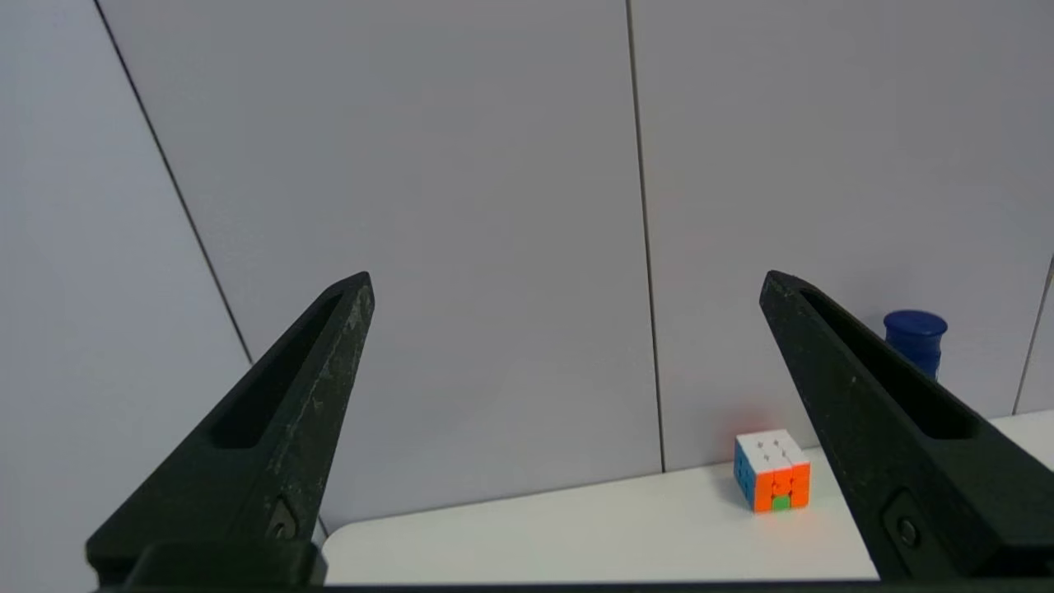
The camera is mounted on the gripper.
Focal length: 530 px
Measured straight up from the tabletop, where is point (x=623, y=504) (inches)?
0.0 in.
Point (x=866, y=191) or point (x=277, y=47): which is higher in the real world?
Point (x=277, y=47).
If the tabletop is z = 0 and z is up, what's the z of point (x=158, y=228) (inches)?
15.4 in.
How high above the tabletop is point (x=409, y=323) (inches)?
9.8 in.
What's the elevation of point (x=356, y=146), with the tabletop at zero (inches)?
16.6 in.
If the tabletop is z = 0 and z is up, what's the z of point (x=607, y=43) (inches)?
18.2 in.
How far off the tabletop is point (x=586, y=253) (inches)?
11.3 in.
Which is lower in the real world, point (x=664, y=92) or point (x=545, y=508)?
Point (x=545, y=508).
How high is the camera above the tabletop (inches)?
17.8 in.
